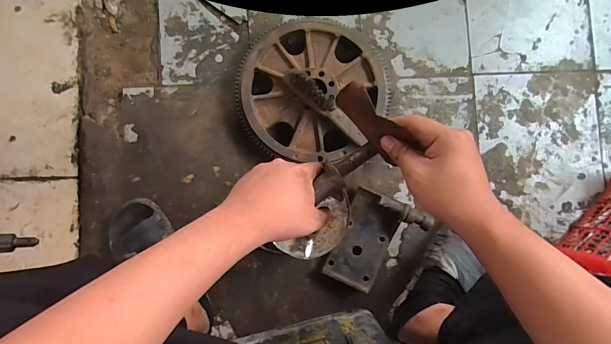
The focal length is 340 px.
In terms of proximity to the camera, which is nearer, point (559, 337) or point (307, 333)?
point (559, 337)

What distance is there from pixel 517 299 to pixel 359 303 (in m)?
0.467

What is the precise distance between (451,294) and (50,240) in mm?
802

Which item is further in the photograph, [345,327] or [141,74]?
[141,74]

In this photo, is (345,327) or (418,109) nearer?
(345,327)

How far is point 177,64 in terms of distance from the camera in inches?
27.68

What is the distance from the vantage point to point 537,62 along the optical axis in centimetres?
74.9

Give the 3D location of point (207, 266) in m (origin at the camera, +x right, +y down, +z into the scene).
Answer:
(-0.084, 0.082, 0.293)

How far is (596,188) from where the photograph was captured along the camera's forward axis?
756 millimetres

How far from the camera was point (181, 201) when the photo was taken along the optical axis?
2.328 ft

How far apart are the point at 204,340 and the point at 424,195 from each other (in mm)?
276

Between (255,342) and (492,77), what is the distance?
29.65 inches

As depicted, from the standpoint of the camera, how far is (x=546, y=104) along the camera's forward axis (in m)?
0.753

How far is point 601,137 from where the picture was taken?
0.758 metres

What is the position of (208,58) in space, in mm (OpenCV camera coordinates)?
(-204, -239, 710)

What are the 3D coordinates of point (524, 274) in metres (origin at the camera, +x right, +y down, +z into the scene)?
(0.187, 0.087, 0.289)

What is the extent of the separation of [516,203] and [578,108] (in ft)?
0.845

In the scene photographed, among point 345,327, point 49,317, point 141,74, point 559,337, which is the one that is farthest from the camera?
point 141,74

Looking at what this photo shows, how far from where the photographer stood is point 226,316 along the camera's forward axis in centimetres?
70.3

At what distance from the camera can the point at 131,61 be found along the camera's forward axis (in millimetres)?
707

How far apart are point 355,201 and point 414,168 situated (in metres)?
0.396

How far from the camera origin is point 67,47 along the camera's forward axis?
68.7cm

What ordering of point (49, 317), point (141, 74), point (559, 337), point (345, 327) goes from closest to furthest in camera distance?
point (49, 317), point (559, 337), point (345, 327), point (141, 74)
